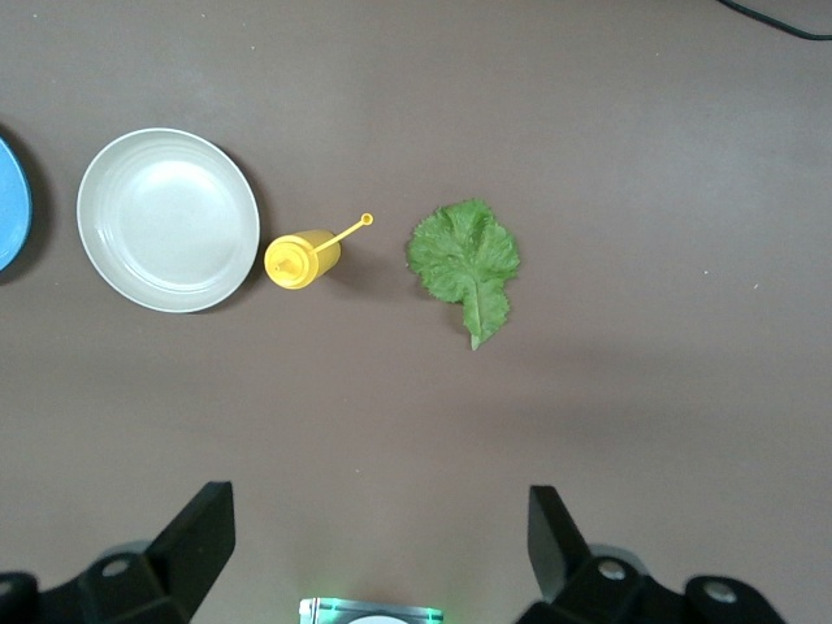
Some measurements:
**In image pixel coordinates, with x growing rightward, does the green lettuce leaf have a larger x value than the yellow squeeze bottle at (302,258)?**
Yes

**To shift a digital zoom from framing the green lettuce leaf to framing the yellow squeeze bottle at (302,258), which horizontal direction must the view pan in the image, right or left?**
Left

